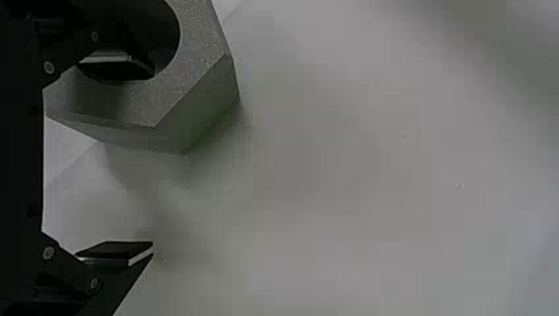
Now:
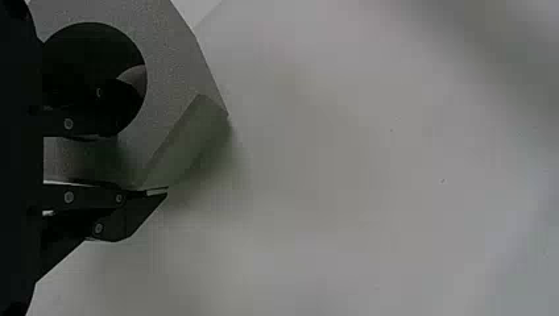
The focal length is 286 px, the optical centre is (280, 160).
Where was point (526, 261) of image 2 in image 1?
[547, 270]
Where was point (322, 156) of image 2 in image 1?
[333, 163]
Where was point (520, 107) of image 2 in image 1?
[533, 111]
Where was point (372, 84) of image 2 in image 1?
[382, 91]
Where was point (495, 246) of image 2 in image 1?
[513, 255]
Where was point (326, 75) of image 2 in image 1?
[335, 82]
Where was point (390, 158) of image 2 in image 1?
[403, 165]
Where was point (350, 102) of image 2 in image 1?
[360, 108]
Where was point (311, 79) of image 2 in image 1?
[321, 86]
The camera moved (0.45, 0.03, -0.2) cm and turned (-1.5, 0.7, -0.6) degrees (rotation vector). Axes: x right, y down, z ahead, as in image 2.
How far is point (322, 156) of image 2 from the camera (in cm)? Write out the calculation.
Match in image 1: (333, 163)
Lens distortion: small
Corrected for the turn = (333, 163) rotated by (1.5, -0.7, 0.6) degrees = (329, 156)
Parallax in x = 329 − 322 = 7 px, too small to triangulate
Estimated depth ≈ 18.8 cm
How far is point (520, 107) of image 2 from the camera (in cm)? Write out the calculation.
Match in image 1: (533, 111)
Lens distortion: small
Corrected for the turn = (533, 111) rotated by (1.5, -0.7, 0.6) degrees = (529, 106)
Parallax in x = 529 − 520 = 9 px, too small to triangulate
Estimated depth ≈ 20.0 cm
